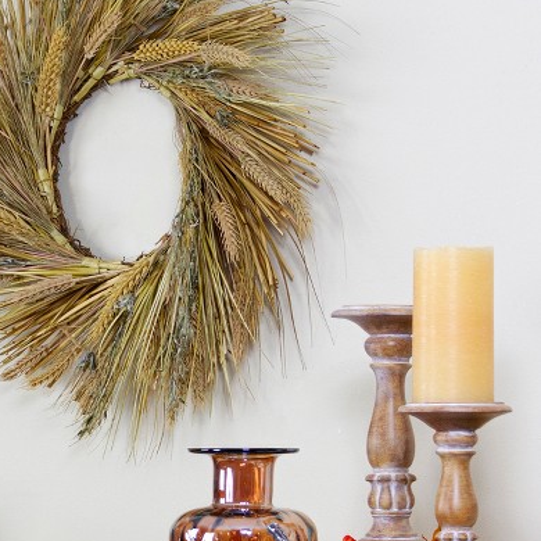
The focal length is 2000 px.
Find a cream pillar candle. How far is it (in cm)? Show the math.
Location: (452, 325)
Opposite edges: (451, 401), (454, 248)
Size in the image = sqrt((454 - 451)**2 + (401 - 248)**2) = 153 px
Real size ~ 13.3 cm
Distance = focal length * real size / size in the image = 2000 * 13.3 / 153 = 173.9 cm
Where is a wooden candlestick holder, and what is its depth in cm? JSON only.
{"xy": [391, 513], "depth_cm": 184.9}
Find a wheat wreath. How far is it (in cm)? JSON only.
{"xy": [20, 136], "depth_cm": 214.7}
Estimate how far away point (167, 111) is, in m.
2.13
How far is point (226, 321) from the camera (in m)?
2.03
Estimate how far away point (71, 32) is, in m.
2.12
